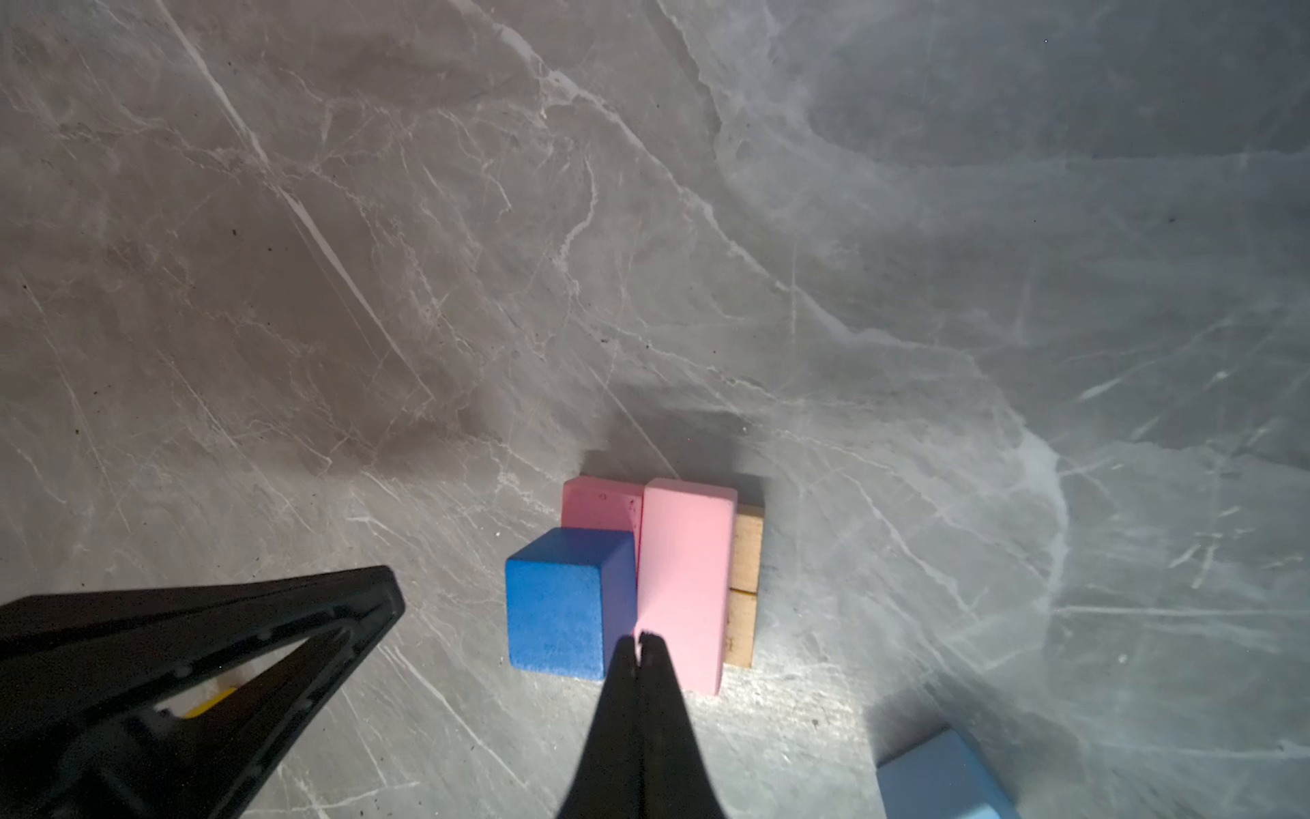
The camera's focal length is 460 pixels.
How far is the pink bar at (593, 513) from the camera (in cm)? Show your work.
Real size: about 2.8 cm
Edges: (561, 509), (641, 521)
Apparent size = sqrt((641 - 561)^2 + (521 - 509)^2) = 81 px
Distance from the camera = focal length * real size / apparent size = 460 * 2.8 / 81 = 15.9 cm
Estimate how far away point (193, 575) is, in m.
0.263
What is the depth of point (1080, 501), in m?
0.141
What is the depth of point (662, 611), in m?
0.150
